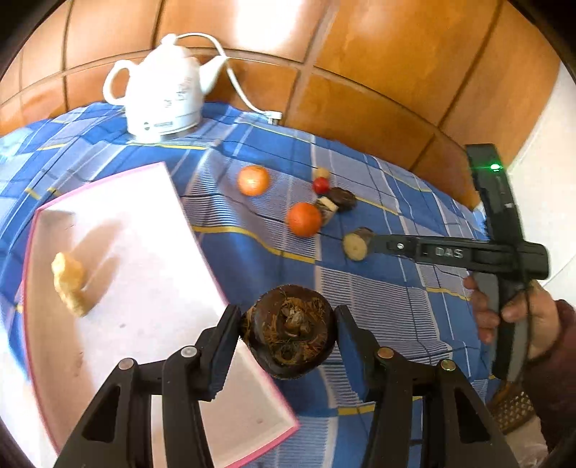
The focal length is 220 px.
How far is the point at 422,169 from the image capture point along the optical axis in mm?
529

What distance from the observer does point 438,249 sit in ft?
0.428

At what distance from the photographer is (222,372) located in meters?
0.076

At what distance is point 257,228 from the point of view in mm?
232

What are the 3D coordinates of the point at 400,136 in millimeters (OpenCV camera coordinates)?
(298, -299, 463)

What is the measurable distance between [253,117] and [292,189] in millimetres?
276

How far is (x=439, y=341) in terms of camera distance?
0.209 metres

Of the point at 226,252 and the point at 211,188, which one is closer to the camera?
the point at 226,252

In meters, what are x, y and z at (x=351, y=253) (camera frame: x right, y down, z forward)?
(0.076, 0.002, 0.250)

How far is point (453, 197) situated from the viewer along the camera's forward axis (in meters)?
0.583

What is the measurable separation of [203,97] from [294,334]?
40.7 cm

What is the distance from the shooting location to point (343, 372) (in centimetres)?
16.5

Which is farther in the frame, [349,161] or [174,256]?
[349,161]

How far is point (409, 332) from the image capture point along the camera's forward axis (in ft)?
0.700

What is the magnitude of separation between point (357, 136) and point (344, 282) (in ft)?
1.392

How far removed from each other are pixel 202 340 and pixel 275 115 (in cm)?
48.5

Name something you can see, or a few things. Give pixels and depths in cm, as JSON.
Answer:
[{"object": "pink-rimmed white tray", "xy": [151, 274], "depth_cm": 16.8}, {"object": "dark brown round fruit", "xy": [290, 333], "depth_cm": 9.7}]

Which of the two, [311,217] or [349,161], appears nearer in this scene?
[311,217]
